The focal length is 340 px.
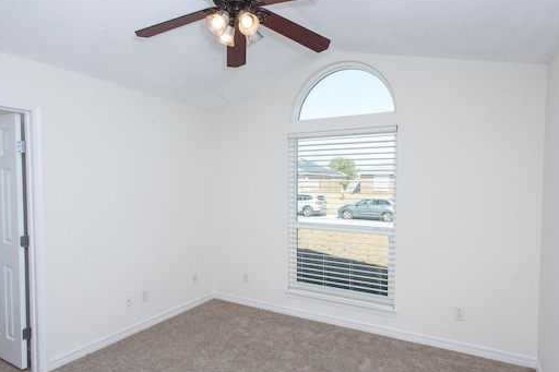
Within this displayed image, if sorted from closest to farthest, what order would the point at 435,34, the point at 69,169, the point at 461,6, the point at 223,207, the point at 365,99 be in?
the point at 461,6, the point at 435,34, the point at 69,169, the point at 365,99, the point at 223,207

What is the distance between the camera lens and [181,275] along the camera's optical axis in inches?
160

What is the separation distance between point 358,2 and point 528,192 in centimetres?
202

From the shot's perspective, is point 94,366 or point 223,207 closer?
point 94,366

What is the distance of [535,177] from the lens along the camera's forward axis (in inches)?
107

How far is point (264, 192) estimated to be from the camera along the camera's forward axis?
13.4 feet

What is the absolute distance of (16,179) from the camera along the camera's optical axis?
2793mm

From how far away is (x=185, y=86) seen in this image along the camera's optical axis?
12.1 feet

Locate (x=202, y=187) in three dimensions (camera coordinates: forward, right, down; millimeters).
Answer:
(4349, -956, 18)

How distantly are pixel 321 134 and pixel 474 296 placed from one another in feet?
6.98

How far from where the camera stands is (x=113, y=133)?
10.9 feet

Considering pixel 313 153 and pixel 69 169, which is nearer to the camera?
pixel 69 169

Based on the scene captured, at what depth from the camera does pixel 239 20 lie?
169 cm

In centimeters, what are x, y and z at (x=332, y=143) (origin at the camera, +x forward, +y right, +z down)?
(374, 58, -46)

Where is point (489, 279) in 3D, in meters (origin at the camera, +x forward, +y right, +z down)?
(2.89, 1.82, 0.81)

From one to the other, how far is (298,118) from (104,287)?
8.61ft

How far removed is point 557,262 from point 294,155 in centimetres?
256

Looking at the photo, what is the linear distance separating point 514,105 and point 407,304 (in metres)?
1.99

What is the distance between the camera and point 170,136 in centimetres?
391

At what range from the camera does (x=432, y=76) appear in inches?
123

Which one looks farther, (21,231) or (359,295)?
(359,295)

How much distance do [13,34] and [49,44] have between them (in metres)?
0.21

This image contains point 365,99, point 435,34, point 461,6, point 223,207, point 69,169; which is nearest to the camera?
point 461,6
